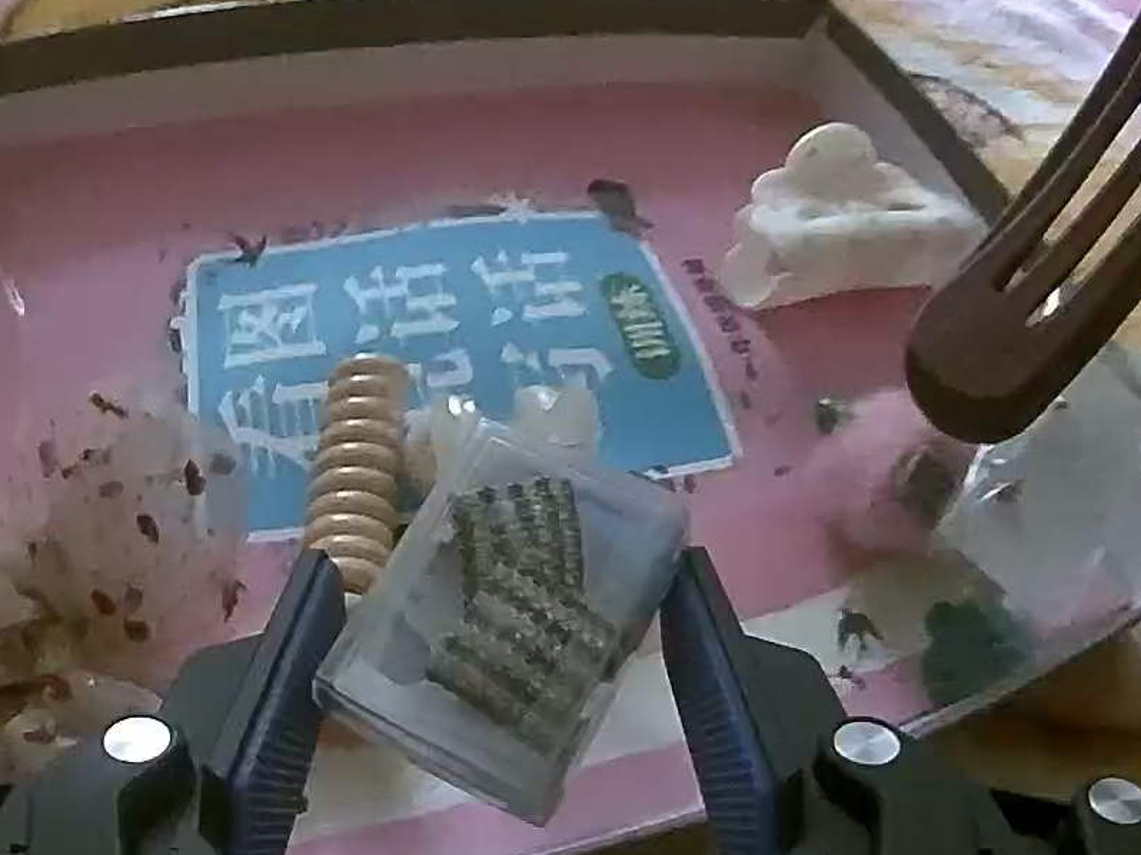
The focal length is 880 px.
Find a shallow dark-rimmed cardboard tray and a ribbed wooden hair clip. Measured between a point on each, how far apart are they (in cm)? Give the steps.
Shallow dark-rimmed cardboard tray: at (358, 19), depth ≈ 24.9 cm
Ribbed wooden hair clip: at (358, 462), depth ≈ 17.0 cm
Difference in the image plane ≈ 12.4 cm
Depth difference = 24.9 - 17.0 = 7.9 cm
Straight-line distance = √(difference in the image plane² + depth difference²) = √(12.4² + 7.9²) = 14.7 cm
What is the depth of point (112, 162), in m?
0.238
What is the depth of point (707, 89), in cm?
28.8
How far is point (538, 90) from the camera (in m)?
0.275
